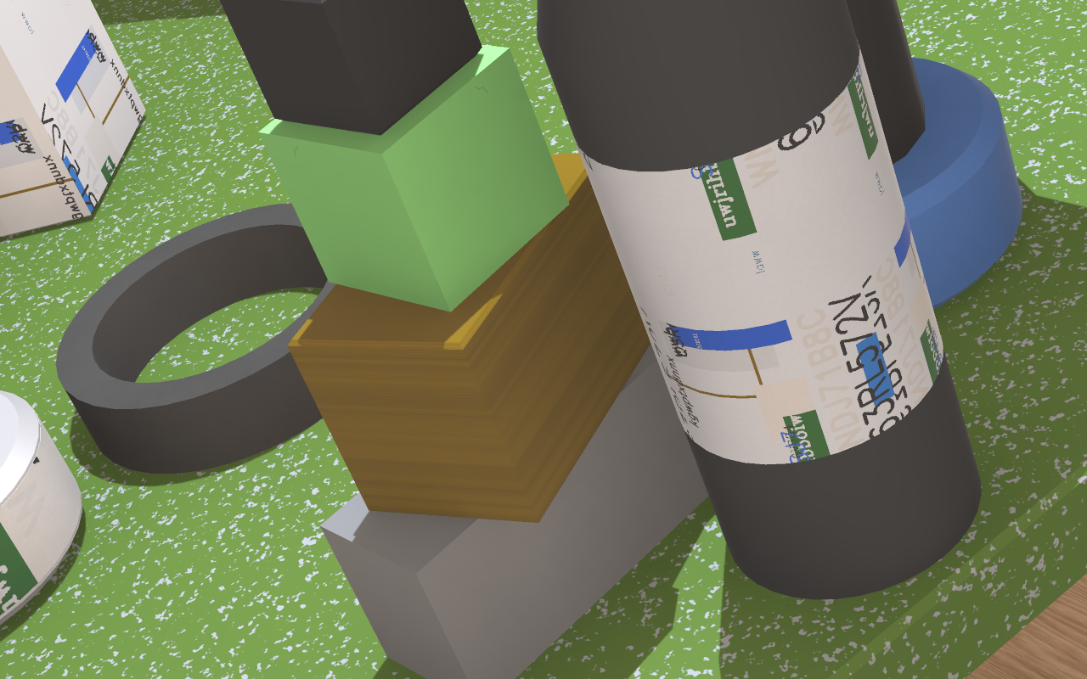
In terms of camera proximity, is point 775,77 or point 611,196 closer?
point 775,77

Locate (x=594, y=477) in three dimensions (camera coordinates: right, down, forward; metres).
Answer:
(0.012, 0.031, 0.478)

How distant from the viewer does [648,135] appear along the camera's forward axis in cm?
39.8

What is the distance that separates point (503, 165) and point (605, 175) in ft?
0.098

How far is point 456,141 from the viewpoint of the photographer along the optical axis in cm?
42.5

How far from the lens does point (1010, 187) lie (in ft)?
1.775

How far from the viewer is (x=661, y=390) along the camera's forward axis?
48.6 centimetres

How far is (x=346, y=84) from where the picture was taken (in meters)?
0.412

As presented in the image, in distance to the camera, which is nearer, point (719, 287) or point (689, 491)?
point (719, 287)

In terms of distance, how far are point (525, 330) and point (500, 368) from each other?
1.2 cm

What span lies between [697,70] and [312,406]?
0.752 ft

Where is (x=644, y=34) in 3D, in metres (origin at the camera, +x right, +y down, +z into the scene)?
(0.019, -0.056, 0.387)

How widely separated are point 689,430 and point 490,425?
0.159 ft

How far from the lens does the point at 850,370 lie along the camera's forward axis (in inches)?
16.87

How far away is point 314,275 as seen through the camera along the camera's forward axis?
647 mm

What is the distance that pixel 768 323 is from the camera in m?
0.420

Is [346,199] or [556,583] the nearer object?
[346,199]
